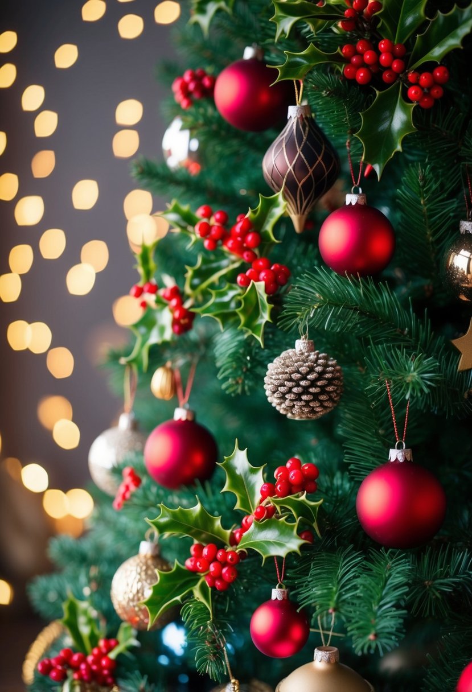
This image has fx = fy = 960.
* **the patterned ornament @ column 301, row 164 grasp width (inches):** 2
* **the pinecone ornament @ column 304, row 382 breadth (inches):** 2
* **breadth of the glittery gold bauble @ column 139, row 587 (inches):** 2
* **depth of the glittery gold bauble @ column 139, row 587 (inches):** 32
* **the holly leaf @ column 385, row 127 vs the patterned ornament @ column 301, row 164 (larger):** patterned ornament
